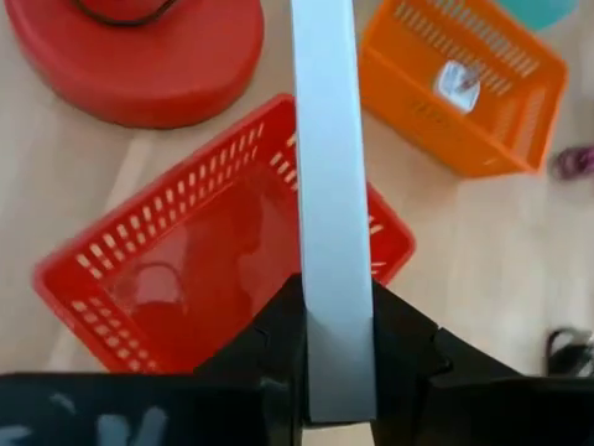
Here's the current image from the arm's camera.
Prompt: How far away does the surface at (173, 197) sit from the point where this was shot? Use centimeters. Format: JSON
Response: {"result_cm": 20.0}

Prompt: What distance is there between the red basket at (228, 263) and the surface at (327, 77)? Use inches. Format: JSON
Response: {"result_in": 6.4}

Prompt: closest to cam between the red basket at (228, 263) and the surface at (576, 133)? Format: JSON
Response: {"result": "red basket at (228, 263)"}

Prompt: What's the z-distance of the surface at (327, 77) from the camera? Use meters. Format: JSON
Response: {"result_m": 0.092}

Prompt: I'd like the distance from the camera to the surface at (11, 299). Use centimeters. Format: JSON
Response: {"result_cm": 19.6}

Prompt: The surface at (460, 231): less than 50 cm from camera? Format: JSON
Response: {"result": true}

